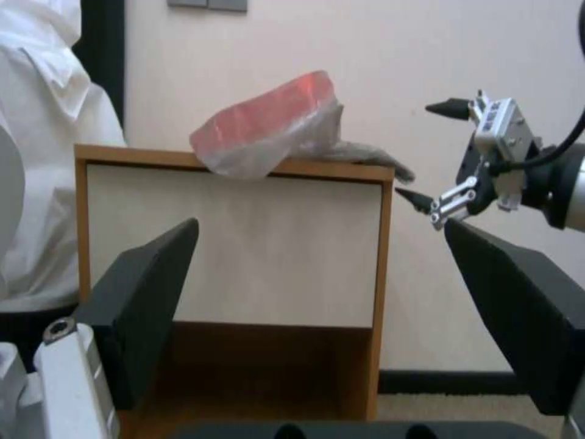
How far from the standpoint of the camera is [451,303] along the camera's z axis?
2.520 ft

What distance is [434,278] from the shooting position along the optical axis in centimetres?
75.8

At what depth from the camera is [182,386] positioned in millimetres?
634

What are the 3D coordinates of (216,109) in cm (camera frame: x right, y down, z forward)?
(-17.6, -19.0, 68.1)

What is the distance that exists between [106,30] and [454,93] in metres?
0.78

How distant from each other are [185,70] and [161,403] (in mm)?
530

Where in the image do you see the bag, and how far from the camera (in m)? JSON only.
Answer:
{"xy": [268, 135], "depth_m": 0.266}

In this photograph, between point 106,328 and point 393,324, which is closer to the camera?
point 106,328

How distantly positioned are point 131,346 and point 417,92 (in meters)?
0.76

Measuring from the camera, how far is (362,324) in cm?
40.1

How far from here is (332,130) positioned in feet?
1.14

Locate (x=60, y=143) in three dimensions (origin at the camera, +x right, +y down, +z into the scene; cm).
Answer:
(-34.5, -8.6, 43.7)

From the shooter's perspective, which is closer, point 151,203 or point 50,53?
point 151,203

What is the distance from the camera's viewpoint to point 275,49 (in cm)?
67.4

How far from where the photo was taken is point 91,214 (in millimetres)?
358

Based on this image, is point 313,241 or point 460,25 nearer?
point 313,241

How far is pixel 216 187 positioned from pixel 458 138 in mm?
622

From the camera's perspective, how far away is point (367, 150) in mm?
393
